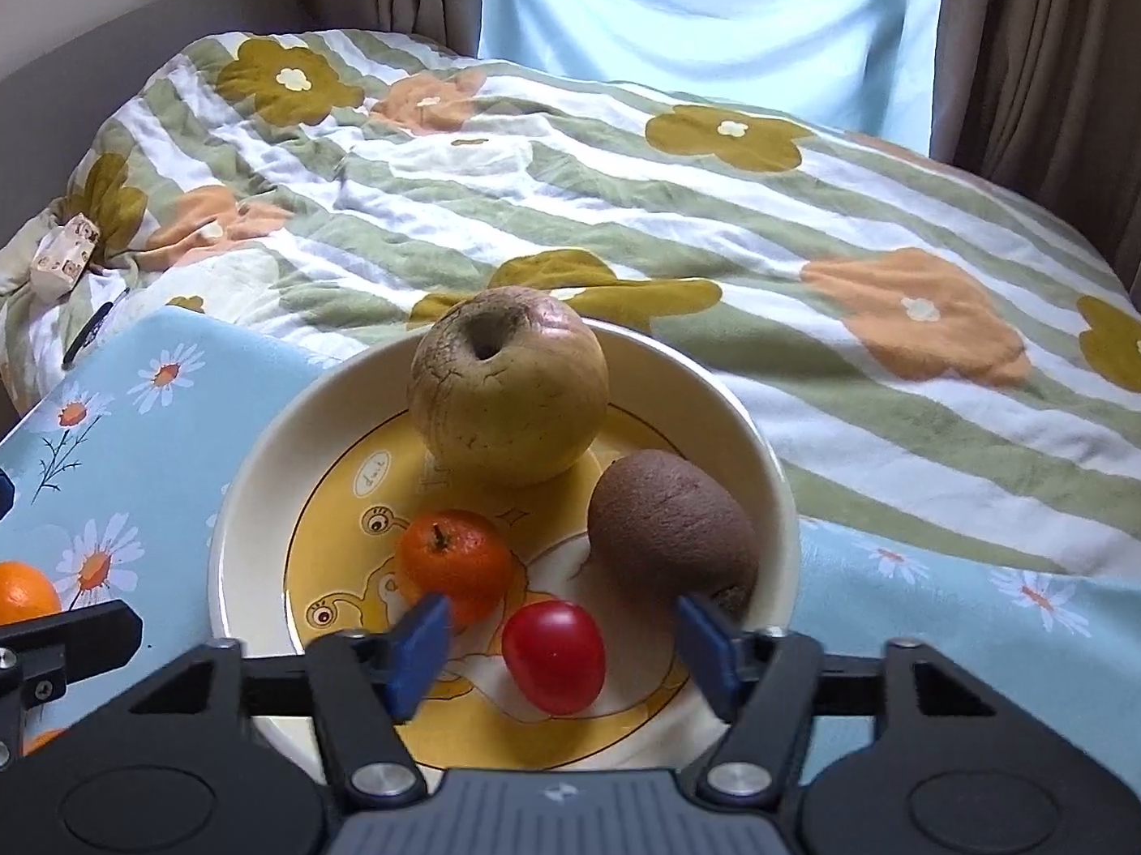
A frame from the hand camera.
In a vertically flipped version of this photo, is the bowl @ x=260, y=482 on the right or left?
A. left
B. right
A
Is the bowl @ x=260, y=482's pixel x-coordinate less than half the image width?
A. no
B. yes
B
